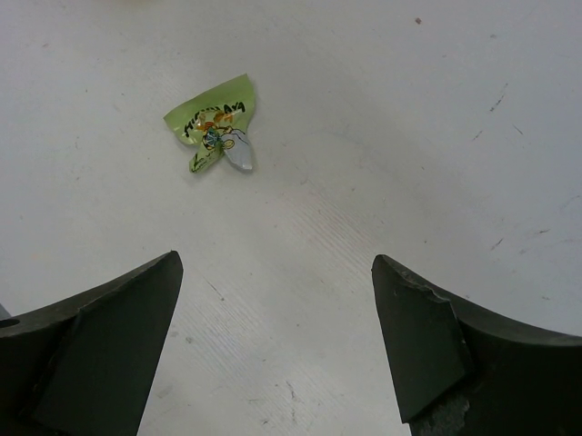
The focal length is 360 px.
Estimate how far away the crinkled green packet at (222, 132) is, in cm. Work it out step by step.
True span ≈ 8.2 cm
Opposite edges: (203, 92), (241, 169)
Span in the image = √((241 − 203)² + (169 − 92)²) = 86 px
Depth = focal length × true span ÷ span in the image = 360 × 8.2 ÷ 86 = 34.3 cm
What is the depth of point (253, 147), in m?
0.339
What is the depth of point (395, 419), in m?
0.310
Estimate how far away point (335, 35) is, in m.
0.347
